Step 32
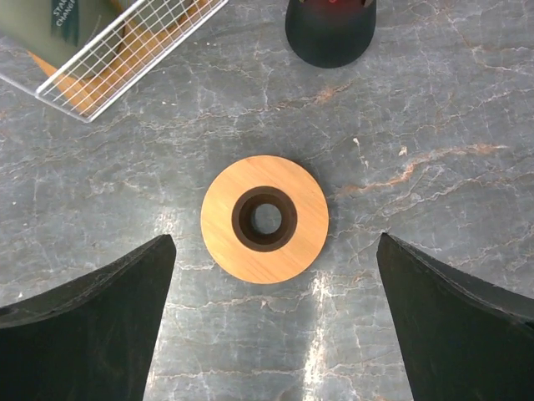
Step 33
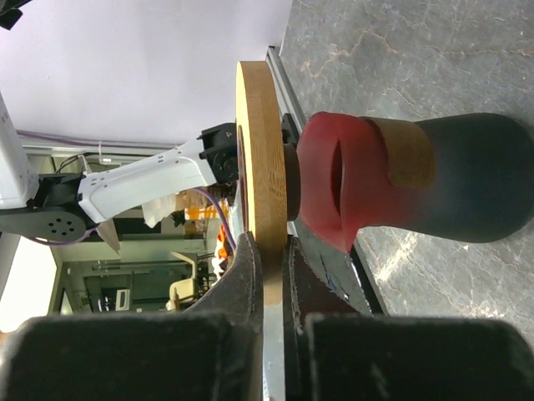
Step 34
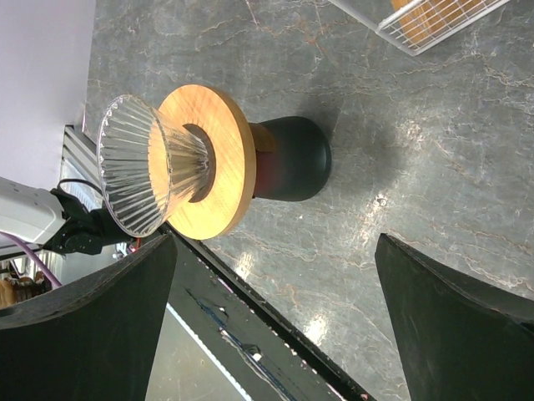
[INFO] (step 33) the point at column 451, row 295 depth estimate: 27.9 centimeters
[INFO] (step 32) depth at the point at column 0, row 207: 39.0 centimeters
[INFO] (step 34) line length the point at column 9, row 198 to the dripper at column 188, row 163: 32.6 centimeters
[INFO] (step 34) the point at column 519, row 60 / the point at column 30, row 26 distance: 75.3 centimeters
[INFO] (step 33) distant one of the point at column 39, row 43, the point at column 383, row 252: The point at column 39, row 43
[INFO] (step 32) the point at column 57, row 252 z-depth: 38.1 centimeters
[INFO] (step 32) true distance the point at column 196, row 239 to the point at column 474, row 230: 27.6 centimeters
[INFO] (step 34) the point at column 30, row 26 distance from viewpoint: 65.0 centimeters
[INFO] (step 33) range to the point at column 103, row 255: 516.2 centimeters
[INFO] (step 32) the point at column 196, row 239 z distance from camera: 36.8 centimeters
